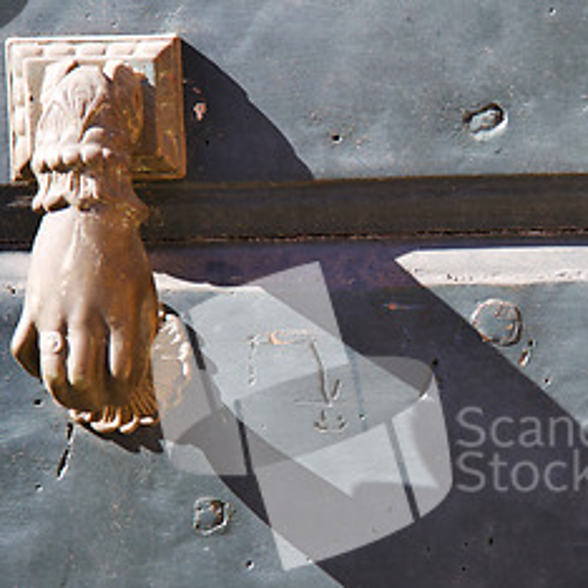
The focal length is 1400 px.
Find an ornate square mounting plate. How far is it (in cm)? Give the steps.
Location: (131, 54)
Edge pixels: (8, 79), (182, 109)
Size in pixels = √((182 − 8)² + (109 − 79)²) = 177 px
Real size ≈ 6.9 cm
Distance = focal length × real size / size in pixels = 1400 × 6.9 / 177 = 54.6 cm
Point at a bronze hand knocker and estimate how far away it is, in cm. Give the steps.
Location: (89, 247)
Edge pixels: (84, 61), (94, 428)
Size in pixels = √((94 − 84)² + (428 − 61)²) = 367 px
Real size ≈ 13.1 cm
Distance = focal length × real size / size in pixels = 1400 × 13.1 / 367 = 50.0 cm
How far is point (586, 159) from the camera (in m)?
0.56
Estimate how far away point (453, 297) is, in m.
0.57
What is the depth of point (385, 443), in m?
0.57
